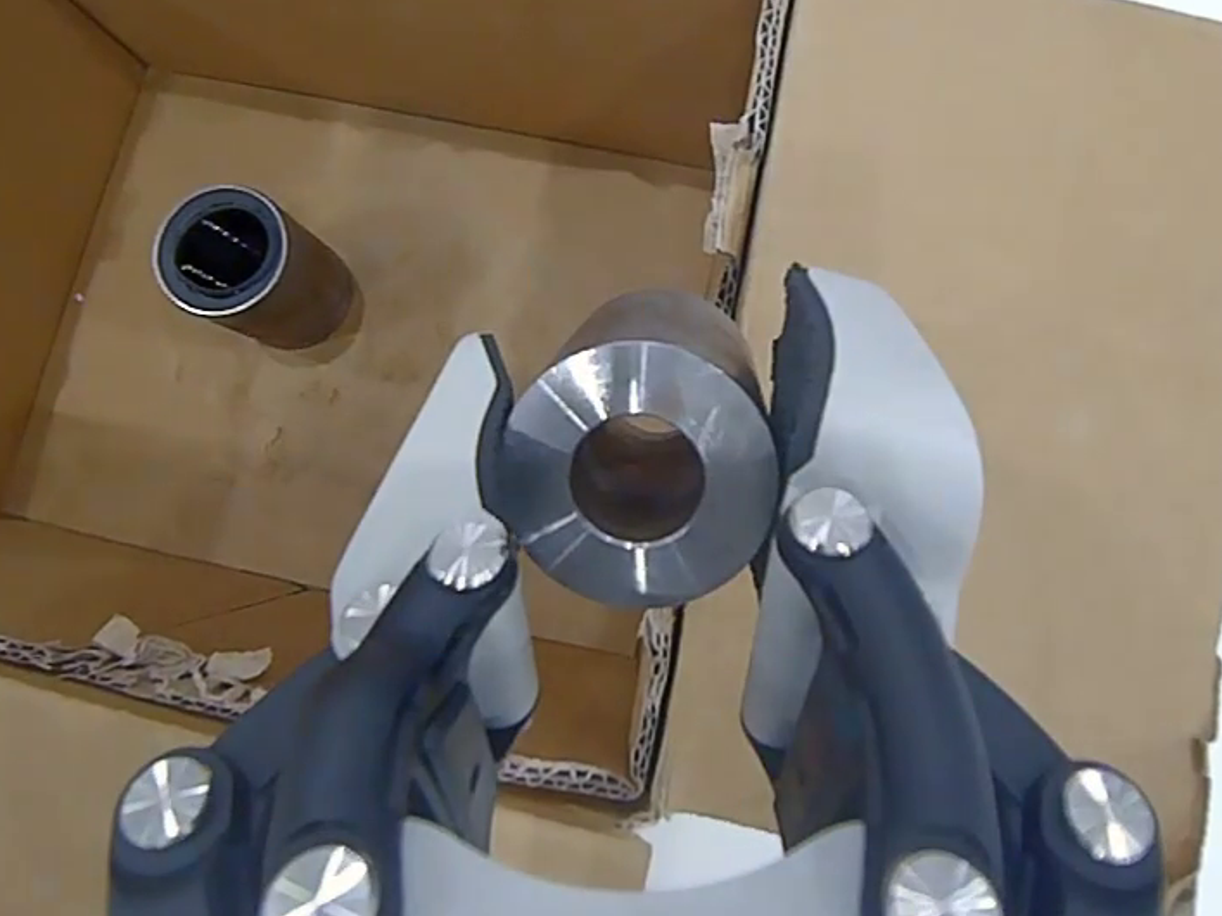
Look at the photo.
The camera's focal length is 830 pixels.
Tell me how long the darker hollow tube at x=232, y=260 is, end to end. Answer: 8.0 cm
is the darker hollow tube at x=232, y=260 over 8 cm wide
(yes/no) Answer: No
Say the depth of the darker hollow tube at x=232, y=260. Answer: 32.2 cm
